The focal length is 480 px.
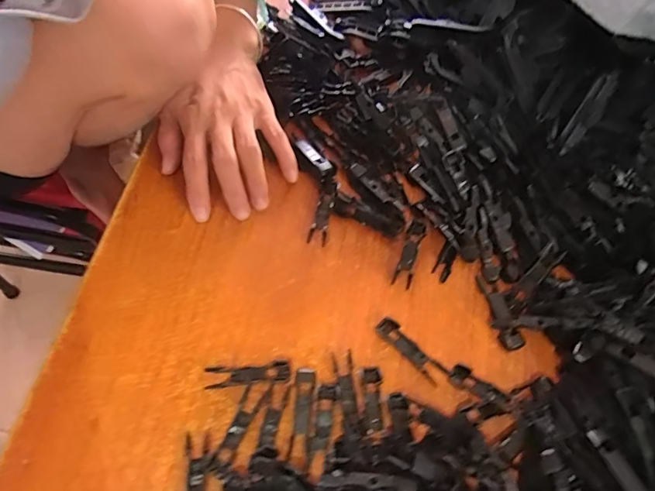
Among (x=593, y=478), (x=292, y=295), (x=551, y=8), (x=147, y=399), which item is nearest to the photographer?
(x=593, y=478)

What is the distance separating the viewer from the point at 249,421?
0.30 m

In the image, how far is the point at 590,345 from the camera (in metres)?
0.32

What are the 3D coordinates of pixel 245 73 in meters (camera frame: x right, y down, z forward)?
(-0.066, -0.139, 0.384)

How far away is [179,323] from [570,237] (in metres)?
0.28

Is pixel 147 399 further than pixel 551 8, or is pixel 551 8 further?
pixel 551 8

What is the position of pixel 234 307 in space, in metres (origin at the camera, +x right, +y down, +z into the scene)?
(-0.065, 0.043, 0.335)

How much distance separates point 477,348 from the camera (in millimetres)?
332

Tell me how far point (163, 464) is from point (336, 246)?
0.602 feet

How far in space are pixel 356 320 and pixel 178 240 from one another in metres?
0.14

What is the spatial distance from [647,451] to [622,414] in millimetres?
22

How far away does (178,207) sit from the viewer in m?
0.36

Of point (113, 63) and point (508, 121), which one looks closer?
point (113, 63)

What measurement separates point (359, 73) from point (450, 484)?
32.7cm

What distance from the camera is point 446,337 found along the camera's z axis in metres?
0.34

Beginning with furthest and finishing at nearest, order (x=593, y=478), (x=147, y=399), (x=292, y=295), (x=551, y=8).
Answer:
1. (x=551, y=8)
2. (x=292, y=295)
3. (x=147, y=399)
4. (x=593, y=478)

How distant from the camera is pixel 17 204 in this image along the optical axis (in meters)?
0.56

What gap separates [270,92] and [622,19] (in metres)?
0.26

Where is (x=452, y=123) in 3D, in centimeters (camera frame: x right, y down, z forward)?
(10.1, -9.9, 38.5)

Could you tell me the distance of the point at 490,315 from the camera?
13.40 inches

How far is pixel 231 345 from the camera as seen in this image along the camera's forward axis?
1.059 feet

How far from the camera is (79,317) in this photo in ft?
1.07

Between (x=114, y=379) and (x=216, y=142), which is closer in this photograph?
(x=114, y=379)
